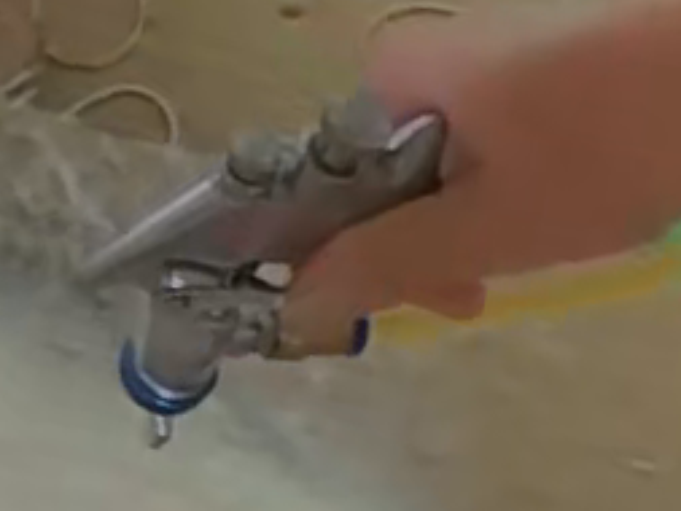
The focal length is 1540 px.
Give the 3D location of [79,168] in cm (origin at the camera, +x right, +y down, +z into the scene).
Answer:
(-10.5, -3.5, 61.4)

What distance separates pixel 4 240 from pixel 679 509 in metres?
0.273

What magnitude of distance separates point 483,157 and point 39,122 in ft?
1.036

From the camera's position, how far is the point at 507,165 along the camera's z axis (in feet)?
1.133

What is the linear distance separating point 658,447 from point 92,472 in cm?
20.7

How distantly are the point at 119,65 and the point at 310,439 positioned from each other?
0.194m

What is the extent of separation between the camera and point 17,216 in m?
0.599

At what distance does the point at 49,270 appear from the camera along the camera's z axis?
0.589m

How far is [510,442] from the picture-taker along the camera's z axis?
573 millimetres

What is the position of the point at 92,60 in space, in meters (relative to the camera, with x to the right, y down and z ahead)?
(-0.107, -0.084, 0.659)

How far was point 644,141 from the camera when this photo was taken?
341 millimetres

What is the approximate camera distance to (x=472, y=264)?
1.160ft

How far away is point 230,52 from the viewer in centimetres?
66.4

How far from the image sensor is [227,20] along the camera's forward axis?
67.2 centimetres

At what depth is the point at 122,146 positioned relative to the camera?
0.626 metres

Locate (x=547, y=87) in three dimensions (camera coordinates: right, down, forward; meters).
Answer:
(0.045, -0.036, 0.339)

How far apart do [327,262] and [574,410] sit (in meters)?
0.238
